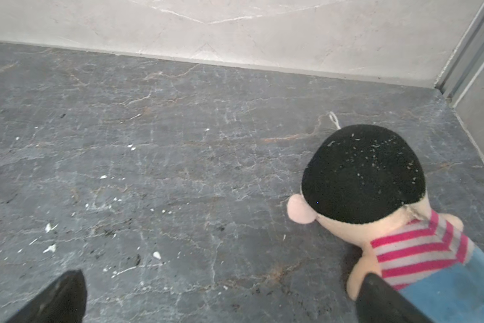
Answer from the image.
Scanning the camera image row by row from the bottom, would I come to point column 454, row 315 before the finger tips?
yes
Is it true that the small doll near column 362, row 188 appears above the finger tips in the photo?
yes
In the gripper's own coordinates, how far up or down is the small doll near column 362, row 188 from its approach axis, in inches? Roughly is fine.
3 inches down
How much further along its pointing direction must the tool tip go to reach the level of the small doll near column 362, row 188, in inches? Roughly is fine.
5 inches
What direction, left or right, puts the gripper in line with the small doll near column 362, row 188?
right
